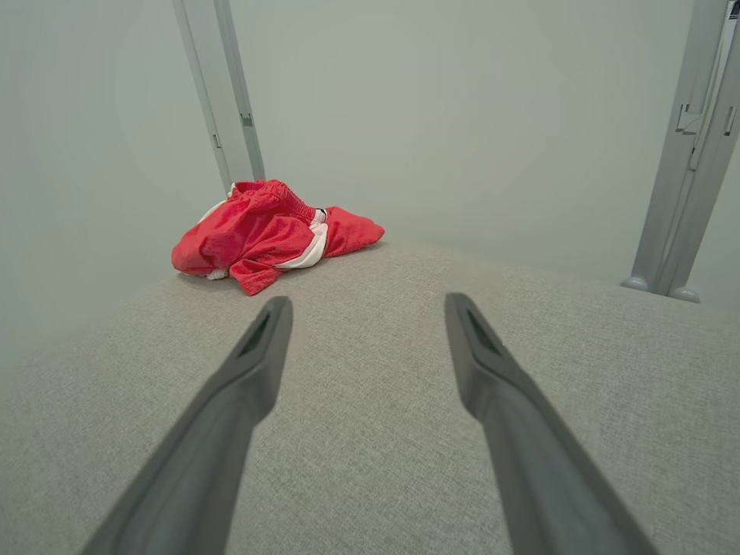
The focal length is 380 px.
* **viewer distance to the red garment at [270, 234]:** 44.4 centimetres
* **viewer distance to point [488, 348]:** 9.0 centimetres
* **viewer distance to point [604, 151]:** 58.5 centimetres
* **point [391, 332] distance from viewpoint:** 32.9 centimetres
